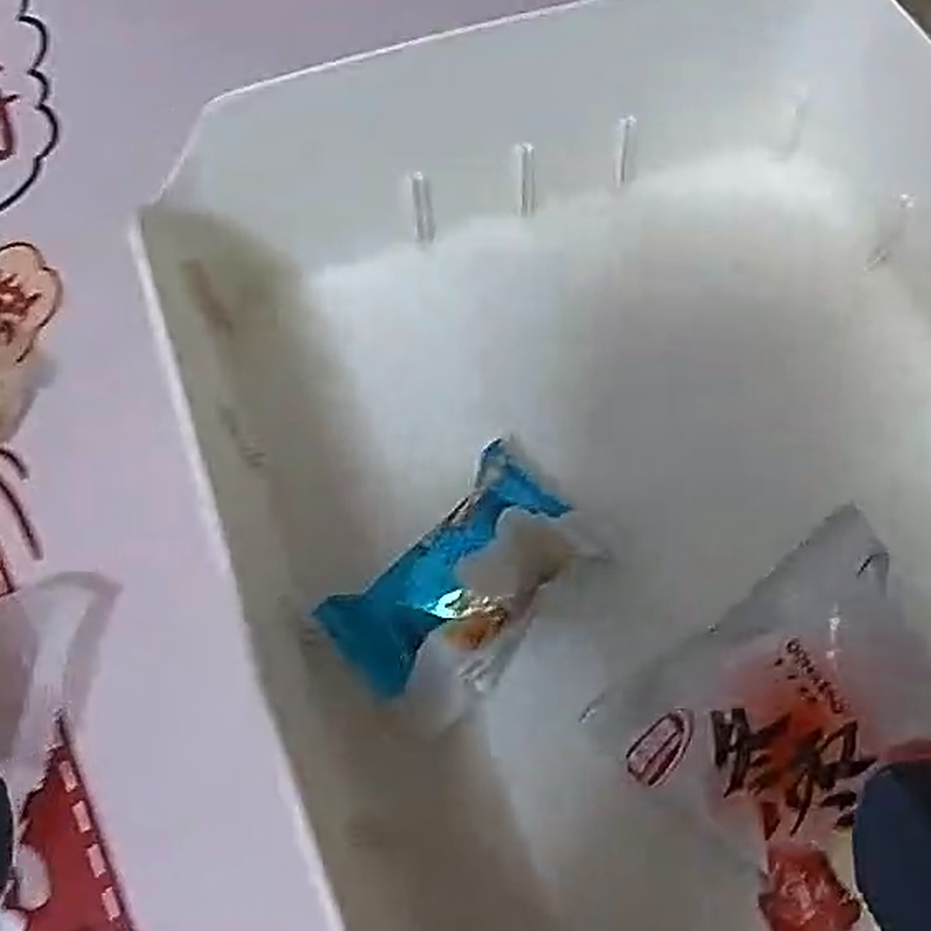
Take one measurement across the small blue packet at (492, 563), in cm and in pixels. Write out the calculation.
Real size ≈ 7.4 cm
Edge pixels: (365, 683), (562, 498)
Size in the image = sqrt((562 - 365)^2 + (683 - 498)^2) = 270 px
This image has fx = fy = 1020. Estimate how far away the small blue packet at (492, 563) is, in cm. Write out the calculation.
Depth = focal length * real size / size in the image = 1020 * 7.4 / 270 = 28.0 cm
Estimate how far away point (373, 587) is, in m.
0.275
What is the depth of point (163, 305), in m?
0.239
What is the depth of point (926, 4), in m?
1.437
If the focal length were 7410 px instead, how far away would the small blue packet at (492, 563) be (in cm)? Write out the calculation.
Depth = focal length * real size / size in the image = 7410 * 7.4 / 270 = 203.1 cm
